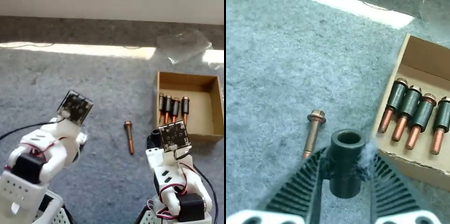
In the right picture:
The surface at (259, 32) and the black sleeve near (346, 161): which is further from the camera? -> The surface at (259, 32).
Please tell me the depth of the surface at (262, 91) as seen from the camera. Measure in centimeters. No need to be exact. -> Roughly 25 centimeters.
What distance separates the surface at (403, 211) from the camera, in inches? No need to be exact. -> Roughly 3 inches.
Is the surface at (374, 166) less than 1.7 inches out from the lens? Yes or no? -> No.
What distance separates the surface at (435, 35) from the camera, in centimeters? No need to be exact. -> Roughly 32 centimeters.
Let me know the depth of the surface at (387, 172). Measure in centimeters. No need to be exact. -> Roughly 10 centimeters.
